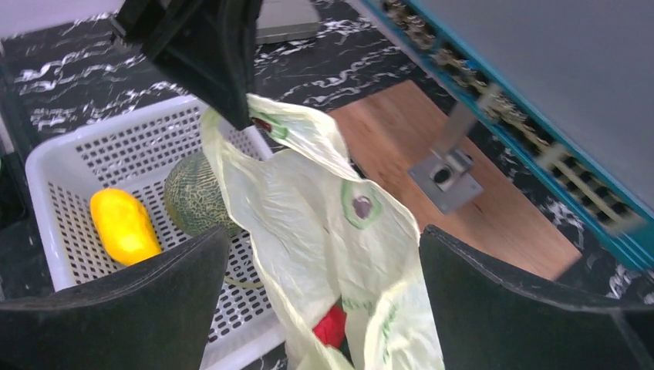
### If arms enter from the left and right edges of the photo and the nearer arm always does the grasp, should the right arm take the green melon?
no

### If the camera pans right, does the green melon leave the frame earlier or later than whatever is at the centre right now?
earlier

